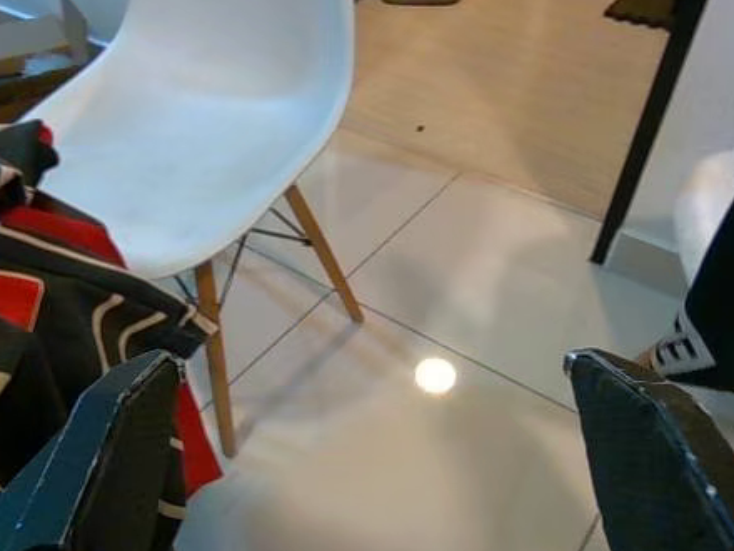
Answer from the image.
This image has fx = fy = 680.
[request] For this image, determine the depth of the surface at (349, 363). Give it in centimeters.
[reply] 112.4 centimeters, roughly.
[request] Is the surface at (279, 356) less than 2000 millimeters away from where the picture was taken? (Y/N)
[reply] Y
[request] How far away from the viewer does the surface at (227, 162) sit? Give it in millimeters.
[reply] 831 millimeters, roughly.
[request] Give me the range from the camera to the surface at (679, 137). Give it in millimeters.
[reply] Its depth is about 1123 millimeters.
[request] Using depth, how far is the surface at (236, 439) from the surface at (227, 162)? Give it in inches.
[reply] That's roughly 16.6 inches.
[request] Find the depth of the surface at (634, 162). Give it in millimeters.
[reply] It's roughly 1177 millimeters from the lens.
